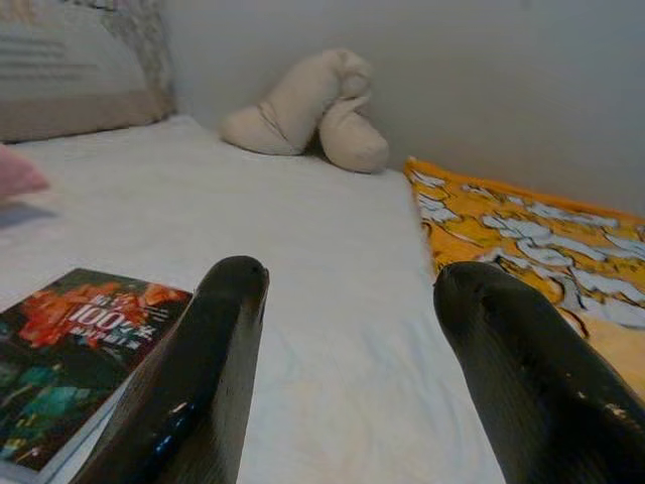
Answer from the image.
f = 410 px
The camera sees the surface at <454, 197> at a depth of 0.992 m.
The surface at <372, 275> is at a depth of 0.565 m.
The depth of the book at <71, 353> is 0.321 m.
The camera sees the surface at <40, 395> at a depth of 0.281 m.
Measured from the camera, the surface at <18, 251> is 0.449 m away.
Seen from the camera, the surface at <350, 419> lies at a depth of 0.328 m.
